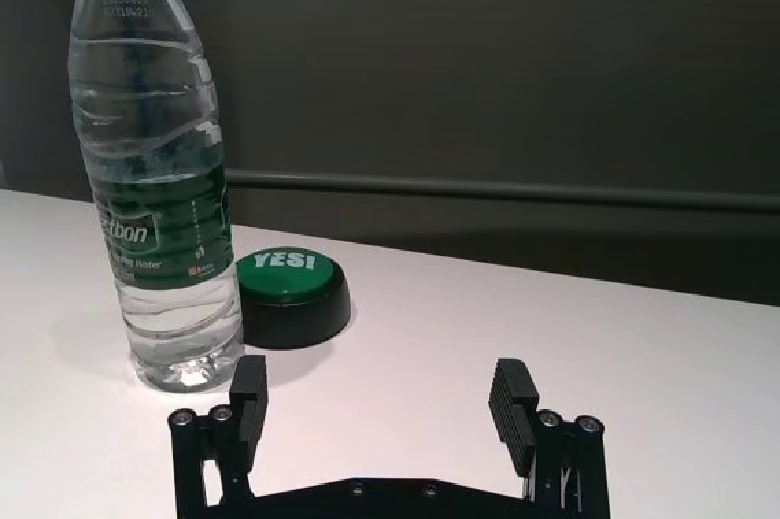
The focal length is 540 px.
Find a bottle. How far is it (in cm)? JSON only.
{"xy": [141, 81], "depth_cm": 20.6}
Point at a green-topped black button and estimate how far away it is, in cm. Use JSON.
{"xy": [294, 286], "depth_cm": 33.4}
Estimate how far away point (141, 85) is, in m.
0.206
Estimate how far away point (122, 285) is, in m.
0.266
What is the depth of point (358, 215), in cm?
94.7
